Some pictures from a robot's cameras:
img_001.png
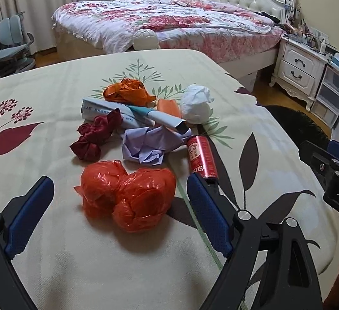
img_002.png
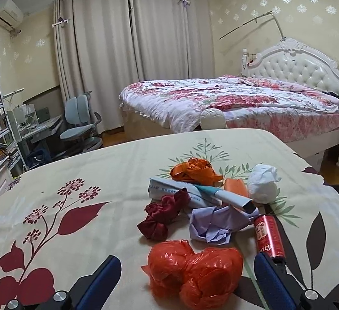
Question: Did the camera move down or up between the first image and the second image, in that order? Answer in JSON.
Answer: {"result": "up"}

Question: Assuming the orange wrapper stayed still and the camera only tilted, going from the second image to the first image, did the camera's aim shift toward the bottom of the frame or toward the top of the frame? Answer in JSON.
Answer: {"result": "toward the bottom of the frame"}

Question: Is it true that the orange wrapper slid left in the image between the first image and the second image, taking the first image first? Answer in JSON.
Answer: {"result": "no"}

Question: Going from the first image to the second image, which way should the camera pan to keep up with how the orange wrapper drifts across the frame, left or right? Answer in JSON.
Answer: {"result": "right"}

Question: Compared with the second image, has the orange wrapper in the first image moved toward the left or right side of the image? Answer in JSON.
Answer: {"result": "left"}

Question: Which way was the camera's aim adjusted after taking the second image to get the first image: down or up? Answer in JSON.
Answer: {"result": "down"}

